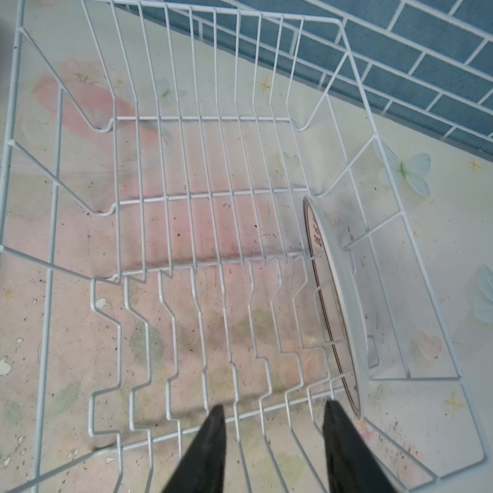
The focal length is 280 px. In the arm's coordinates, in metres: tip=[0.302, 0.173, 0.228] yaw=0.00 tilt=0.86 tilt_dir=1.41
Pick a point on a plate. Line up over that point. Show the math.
Plate: pixel (346, 325)
Spot straight below the gripper: (233, 391)
Gap right in the image ≈ 0.058 m
Gap up in the image ≈ 0.038 m
Image right, in the arm's axes = (cos(yaw), sin(yaw)) = (cos(0.00), sin(0.00)) = (1.000, 0.000)
Image up, in the arm's axes = (-sin(yaw), cos(yaw)) = (0.000, 1.000)
Move = gap right × image right + gap up × image up = 0.058 × (1.000, 0.000) + 0.038 × (0.000, 1.000) = (0.058, 0.038) m
Goal = tip + move = (0.302, 0.173) + (0.058, 0.038) = (0.360, 0.211) m
Length of the move = √(0.058² + 0.038²) = 0.069 m
Lined up already (within 0.02 m)? 0.069 ≥ 0.02, so no
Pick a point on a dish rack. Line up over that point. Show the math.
Dish rack: pixel (242, 141)
Spot straight below the gripper: (233, 391)
Gap right in the image ≈ 0.002 m
Gap up in the image ≈ 0.303 m
Image right, in the arm's axes = (cos(yaw), sin(yaw)) = (cos(0.00), sin(0.00)) = (1.000, 0.000)
Image up, in the arm's axes = (-sin(yaw), cos(yaw)) = (0.000, 1.000)
Move = gap right × image right + gap up × image up = 0.002 × (1.000, 0.000) + 0.303 × (0.000, 1.000) = (0.002, 0.303) m
Goal = tip + move = (0.302, 0.173) + (0.002, 0.303) = (0.304, 0.476) m
Length of the move = √(0.002² + 0.303²) = 0.303 m
Lined up already (within 0.02 m)? 0.303 ≥ 0.02, so no
